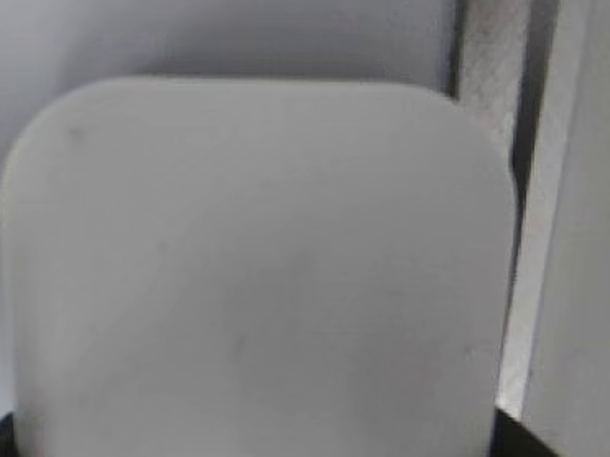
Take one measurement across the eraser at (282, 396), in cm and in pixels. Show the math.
Real span ~ 5.8 cm
Edge pixels: (17, 396), (492, 396)
Span in pixels = 492 - 17 = 475 px
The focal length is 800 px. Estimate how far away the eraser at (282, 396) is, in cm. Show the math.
Distance = focal length * real span / span in pixels = 800 * 5.8 / 475 = 9.8 cm
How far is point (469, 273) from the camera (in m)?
0.094
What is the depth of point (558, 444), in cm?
15.8
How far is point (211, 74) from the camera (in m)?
0.125
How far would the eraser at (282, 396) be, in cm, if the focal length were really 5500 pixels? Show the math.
Distance = focal length * real span / span in pixels = 5500 * 5.8 / 475 = 67.2 cm
